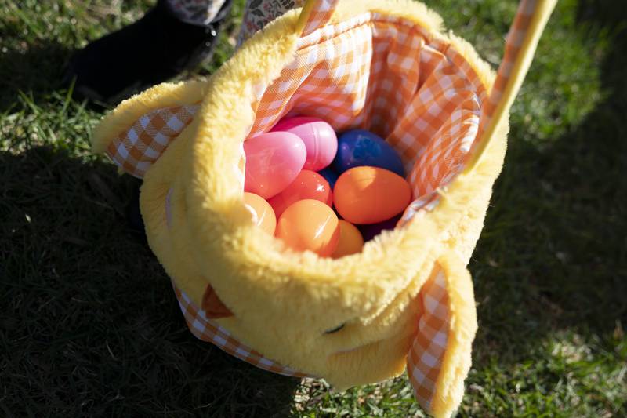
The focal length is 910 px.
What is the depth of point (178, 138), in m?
0.601
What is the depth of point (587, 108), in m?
0.936
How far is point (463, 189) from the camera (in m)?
0.563
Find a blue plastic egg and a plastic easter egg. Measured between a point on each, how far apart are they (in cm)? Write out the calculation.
Blue plastic egg: at (366, 152), depth ~ 70.0 cm
Plastic easter egg: at (371, 194), depth ~ 66.3 cm
Difference across the image ~ 3.3 cm
Depth difference = 70.0 - 66.3 = 3.7 cm
Straight-line distance = sqrt(difference across the image**2 + depth difference**2) = sqrt(3.3**2 + 3.7**2) = 5.0 cm
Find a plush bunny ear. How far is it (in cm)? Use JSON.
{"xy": [147, 125], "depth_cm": 60.8}
